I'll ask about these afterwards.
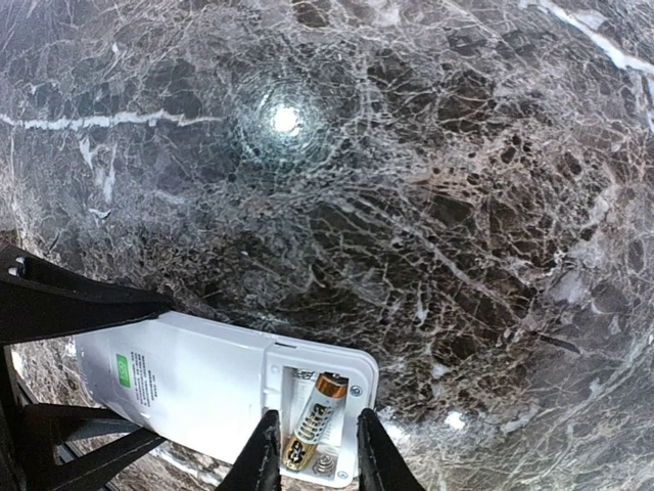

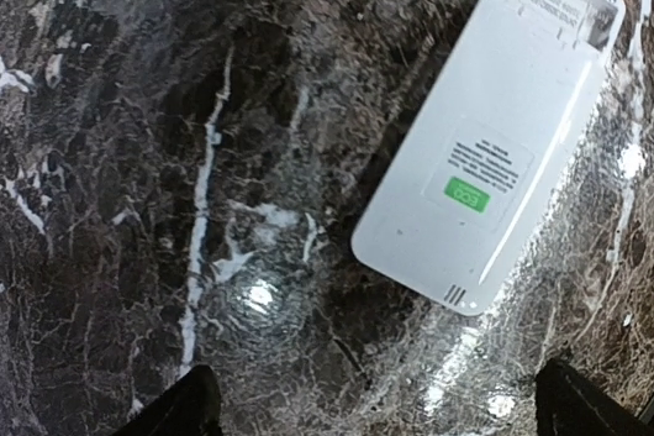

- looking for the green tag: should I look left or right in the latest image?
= right
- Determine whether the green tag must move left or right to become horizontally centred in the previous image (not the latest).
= right
